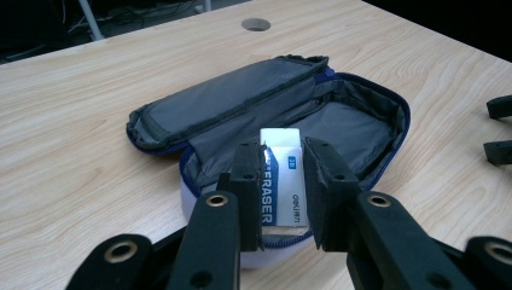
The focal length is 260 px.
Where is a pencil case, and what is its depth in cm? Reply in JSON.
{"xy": [285, 92], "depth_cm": 26.3}
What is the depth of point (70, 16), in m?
1.556
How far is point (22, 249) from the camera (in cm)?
19.1
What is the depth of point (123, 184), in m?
0.231
